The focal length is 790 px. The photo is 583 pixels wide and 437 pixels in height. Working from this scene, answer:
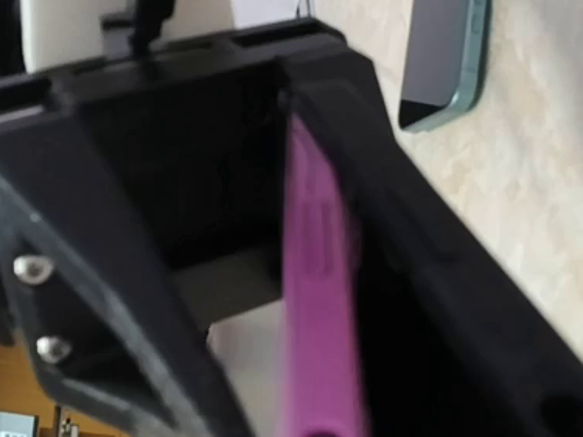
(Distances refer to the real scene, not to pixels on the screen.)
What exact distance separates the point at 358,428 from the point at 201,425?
5.1 centimetres

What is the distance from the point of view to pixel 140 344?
4.84 inches

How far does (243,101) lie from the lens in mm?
171

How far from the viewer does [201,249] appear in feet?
0.61

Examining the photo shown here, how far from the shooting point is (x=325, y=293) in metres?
0.09

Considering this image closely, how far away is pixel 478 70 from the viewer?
300 mm

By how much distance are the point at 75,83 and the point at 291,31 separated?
5.6 centimetres

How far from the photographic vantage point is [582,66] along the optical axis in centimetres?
22.8

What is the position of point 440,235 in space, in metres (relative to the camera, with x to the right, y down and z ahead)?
(0.018, 0.002, 0.096)

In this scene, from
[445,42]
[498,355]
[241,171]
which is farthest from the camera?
[445,42]

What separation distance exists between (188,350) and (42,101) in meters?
0.08

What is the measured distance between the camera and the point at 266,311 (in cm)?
67.3

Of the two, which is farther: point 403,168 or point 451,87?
point 451,87

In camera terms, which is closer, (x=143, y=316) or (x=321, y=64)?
(x=143, y=316)

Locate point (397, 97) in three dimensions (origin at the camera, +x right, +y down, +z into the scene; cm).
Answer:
(5.5, -6.4, 41.2)

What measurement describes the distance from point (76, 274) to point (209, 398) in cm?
3.3

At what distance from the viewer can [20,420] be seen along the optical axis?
11.677ft

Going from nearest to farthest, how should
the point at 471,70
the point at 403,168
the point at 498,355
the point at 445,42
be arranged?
the point at 498,355 < the point at 403,168 < the point at 471,70 < the point at 445,42

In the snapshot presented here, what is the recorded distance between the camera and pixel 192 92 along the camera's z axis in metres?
0.16

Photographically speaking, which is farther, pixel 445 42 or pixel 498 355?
pixel 445 42

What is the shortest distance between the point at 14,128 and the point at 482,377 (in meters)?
0.10

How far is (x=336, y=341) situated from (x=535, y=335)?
21 millimetres

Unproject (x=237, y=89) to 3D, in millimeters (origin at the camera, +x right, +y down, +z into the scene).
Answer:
(-12, -28, 169)
